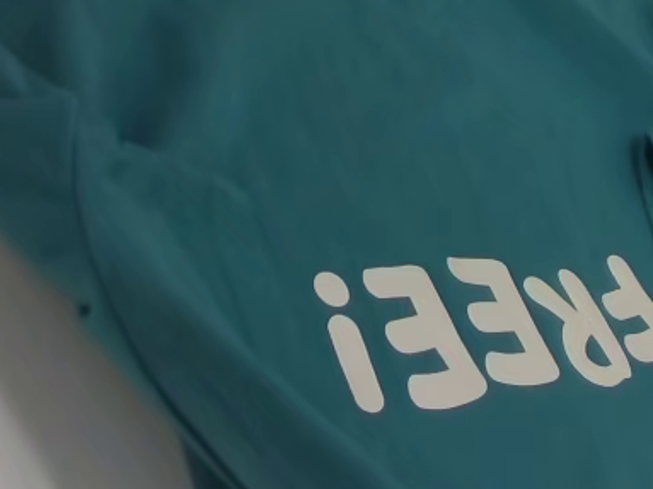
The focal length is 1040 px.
Prompt: Depth comparison between the spot at pixel (379,334) and the spot at pixel (353,130): which is farther? Tell me briefly.
Response: The spot at pixel (353,130), by depth.

Prompt: As seen in the photo, which lies farther from the camera: the spot at pixel (265,345) or the spot at pixel (278,162)? Answer in a sentence.
Response: That's the spot at pixel (278,162).

Prompt: the depth at the spot at pixel (333,443)? Answer in a sentence.
Response: I'd estimate 26.5cm.

Prompt: Tell me how far into the scene the spot at pixel (590,203) sits, measured from the camera. Answer in a sentence.
Response: The camera is 44.6cm from the spot at pixel (590,203).

Prompt: The spot at pixel (590,203) and the spot at pixel (278,162): distance? Tell me briefly.
Response: Just about 15.5cm.

Prompt: From this vantage point, how far off is the spot at pixel (341,396)? Tell me briefly.
Response: 31.3cm or so.

